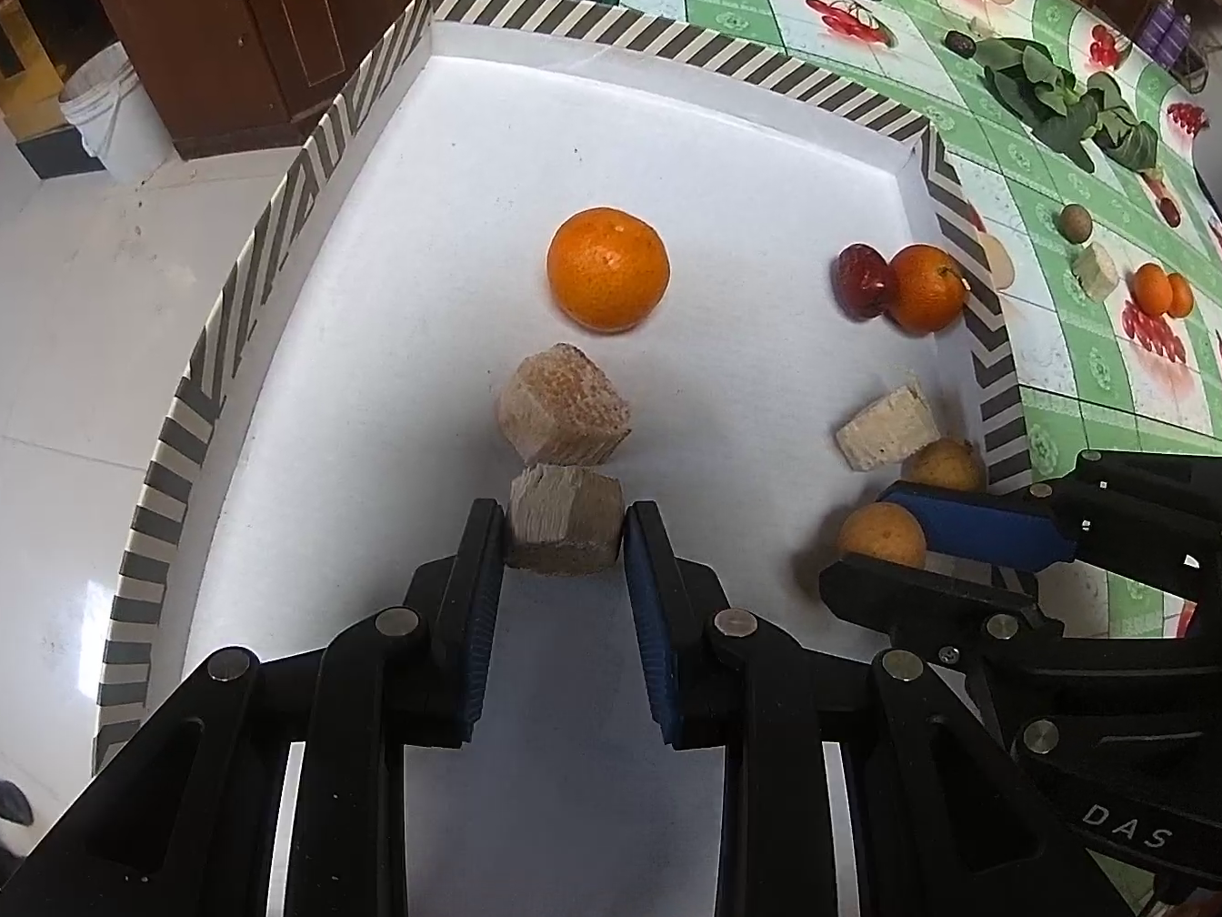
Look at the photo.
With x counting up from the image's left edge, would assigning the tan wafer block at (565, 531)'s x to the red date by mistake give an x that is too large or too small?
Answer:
Too small.
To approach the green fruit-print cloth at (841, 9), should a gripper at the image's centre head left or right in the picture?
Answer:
Right.
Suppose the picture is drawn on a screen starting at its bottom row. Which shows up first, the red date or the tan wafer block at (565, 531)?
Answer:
The tan wafer block.
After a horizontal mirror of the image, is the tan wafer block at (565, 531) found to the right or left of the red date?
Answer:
Right.
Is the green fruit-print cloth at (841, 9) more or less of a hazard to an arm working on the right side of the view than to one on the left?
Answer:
More.
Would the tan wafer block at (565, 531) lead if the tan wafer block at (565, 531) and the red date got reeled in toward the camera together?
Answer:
Yes.
